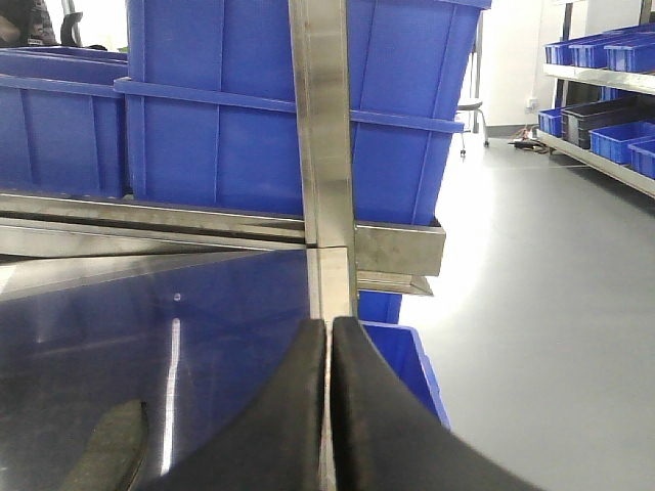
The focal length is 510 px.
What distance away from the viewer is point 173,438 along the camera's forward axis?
1.157 ft

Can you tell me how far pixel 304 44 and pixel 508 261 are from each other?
2276 millimetres

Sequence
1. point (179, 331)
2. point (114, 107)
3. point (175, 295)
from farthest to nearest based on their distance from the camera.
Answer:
point (114, 107), point (175, 295), point (179, 331)

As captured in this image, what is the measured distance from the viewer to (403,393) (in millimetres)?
89

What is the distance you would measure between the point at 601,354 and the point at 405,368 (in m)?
0.95

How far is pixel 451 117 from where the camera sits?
0.71m

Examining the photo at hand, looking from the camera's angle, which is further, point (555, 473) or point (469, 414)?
point (469, 414)

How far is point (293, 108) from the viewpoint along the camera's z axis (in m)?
0.67

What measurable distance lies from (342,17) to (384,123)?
0.16m

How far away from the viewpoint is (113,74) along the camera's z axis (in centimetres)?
91.7

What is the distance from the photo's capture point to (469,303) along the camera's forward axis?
2232mm

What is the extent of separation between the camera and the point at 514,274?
2.46 meters

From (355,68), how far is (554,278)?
206.5cm

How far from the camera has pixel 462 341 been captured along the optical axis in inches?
76.84

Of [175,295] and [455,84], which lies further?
[455,84]

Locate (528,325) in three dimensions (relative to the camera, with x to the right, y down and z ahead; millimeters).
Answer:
(803, 392, 2041)

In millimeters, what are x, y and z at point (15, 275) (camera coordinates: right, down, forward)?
(-375, 58, 619)

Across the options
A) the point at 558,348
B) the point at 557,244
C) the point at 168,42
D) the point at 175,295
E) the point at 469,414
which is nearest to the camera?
the point at 175,295

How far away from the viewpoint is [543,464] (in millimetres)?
1383

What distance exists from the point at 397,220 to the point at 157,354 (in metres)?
0.42

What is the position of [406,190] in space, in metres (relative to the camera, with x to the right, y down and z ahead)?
(0.118, -0.055, 0.753)

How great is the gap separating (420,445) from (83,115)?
0.78 metres

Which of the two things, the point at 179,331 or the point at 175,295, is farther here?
the point at 175,295
